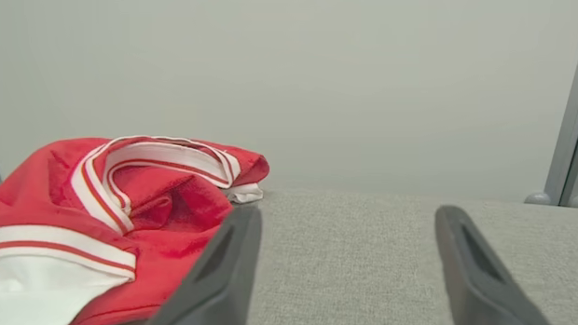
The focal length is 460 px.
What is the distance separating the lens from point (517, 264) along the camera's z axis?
30.4cm

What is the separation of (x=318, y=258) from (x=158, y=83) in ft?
1.69

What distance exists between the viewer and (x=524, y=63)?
1.977 ft

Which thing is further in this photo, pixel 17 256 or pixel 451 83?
pixel 451 83

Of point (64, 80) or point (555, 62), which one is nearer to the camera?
point (555, 62)

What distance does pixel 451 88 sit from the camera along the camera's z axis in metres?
0.64

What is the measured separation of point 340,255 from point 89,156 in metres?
0.19

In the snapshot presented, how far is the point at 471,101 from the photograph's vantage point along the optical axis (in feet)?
2.10

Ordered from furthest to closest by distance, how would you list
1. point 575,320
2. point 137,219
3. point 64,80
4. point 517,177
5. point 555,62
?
point 64,80 → point 517,177 → point 555,62 → point 137,219 → point 575,320

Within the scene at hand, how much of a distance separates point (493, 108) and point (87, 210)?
1.795ft

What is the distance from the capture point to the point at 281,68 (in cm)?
69.3

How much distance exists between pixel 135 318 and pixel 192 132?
52.7cm

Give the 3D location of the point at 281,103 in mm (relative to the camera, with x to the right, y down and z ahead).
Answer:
(-11, -88, 714)

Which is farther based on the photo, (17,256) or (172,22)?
(172,22)

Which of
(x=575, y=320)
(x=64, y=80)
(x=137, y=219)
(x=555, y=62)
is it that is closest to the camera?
(x=575, y=320)

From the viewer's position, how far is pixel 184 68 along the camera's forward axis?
0.73 m

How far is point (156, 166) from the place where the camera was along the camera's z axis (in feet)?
1.19

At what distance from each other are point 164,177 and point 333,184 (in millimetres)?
429

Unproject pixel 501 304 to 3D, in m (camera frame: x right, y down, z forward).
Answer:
(0.035, 0.024, 0.071)

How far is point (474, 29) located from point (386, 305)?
18.47 inches

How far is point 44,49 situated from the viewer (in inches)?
30.40

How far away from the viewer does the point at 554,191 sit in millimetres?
667

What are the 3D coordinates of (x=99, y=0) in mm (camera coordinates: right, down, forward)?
(-272, -234, 718)
